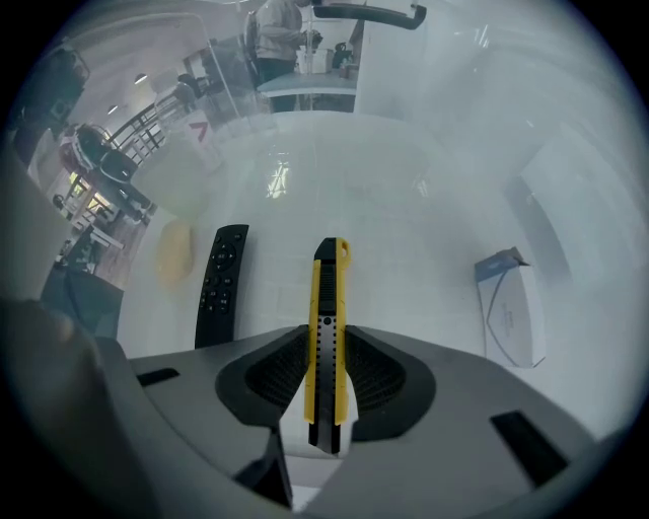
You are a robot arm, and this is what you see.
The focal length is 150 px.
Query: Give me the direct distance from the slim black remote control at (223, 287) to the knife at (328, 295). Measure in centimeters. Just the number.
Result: 10.0
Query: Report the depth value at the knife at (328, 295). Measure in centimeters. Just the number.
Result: 11.1
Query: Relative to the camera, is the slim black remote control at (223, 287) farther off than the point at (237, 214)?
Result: no
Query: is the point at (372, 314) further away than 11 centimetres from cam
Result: yes
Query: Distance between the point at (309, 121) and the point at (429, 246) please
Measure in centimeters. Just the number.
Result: 35.1
